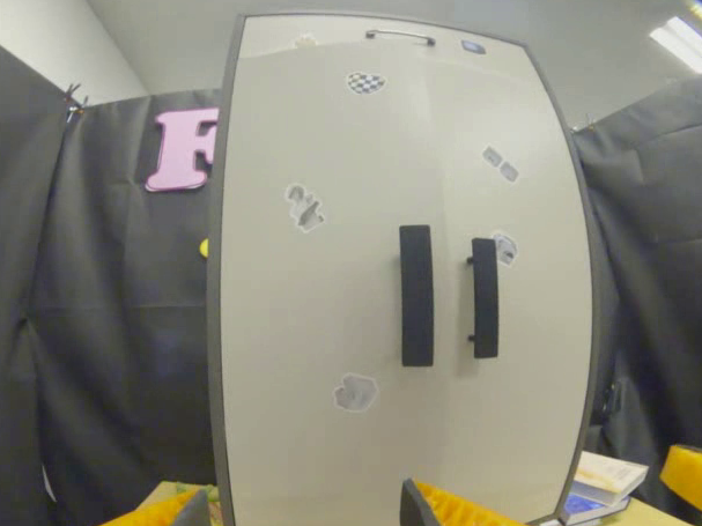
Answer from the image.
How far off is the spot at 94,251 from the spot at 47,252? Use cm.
Somewhere around 15.3 cm.
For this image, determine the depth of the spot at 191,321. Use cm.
Depth: 90.4 cm.
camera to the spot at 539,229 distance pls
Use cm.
That's 38.2 cm.
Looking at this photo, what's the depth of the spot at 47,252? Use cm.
It's 78.1 cm away.
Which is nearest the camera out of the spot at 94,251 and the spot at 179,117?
That's the spot at 94,251.
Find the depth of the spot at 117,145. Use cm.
It's roughly 92.7 cm from the lens.
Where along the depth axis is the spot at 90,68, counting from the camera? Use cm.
148.0 cm or so.
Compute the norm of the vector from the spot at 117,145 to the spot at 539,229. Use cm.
Straight line: 113.3 cm.
